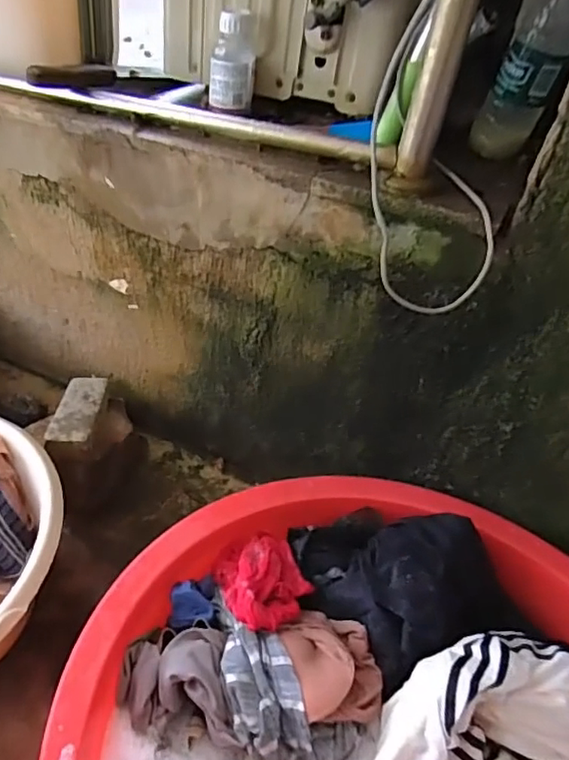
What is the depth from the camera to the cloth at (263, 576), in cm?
71.5
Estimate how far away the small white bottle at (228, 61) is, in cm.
73.7
